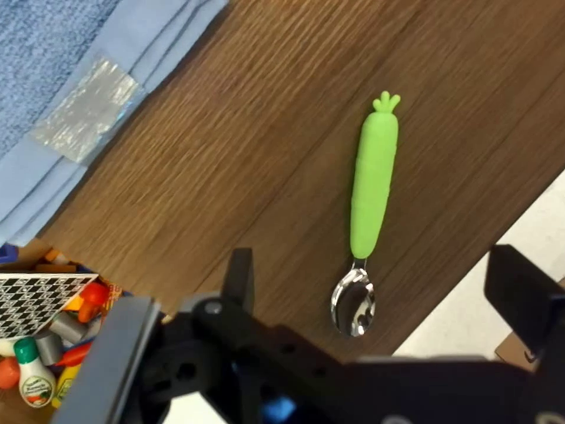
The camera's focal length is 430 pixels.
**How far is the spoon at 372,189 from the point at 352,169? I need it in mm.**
17 millimetres

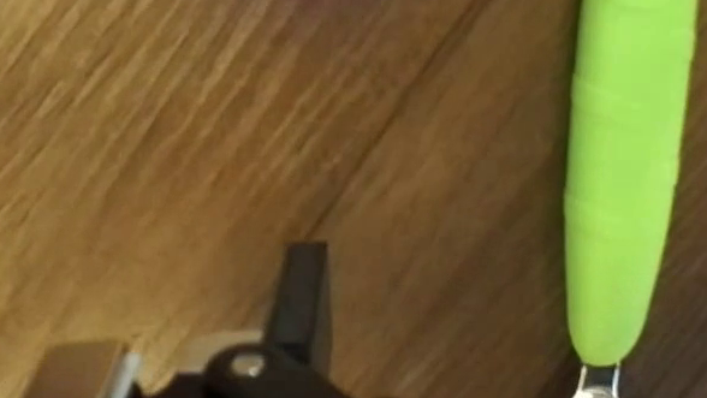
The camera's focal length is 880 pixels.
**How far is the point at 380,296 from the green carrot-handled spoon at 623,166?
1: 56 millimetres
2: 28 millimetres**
1: 56 millimetres

